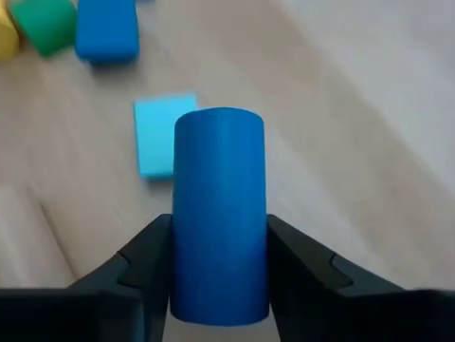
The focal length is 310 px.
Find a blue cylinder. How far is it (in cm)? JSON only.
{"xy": [220, 274], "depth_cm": 8.3}
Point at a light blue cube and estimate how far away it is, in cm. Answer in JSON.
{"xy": [159, 110], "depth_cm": 14.2}
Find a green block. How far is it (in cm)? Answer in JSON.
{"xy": [45, 17], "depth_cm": 16.2}
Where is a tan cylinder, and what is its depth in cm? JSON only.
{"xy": [20, 259], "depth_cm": 12.0}
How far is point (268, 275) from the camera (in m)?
0.09
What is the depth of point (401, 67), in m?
0.16
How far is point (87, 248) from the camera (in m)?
0.14
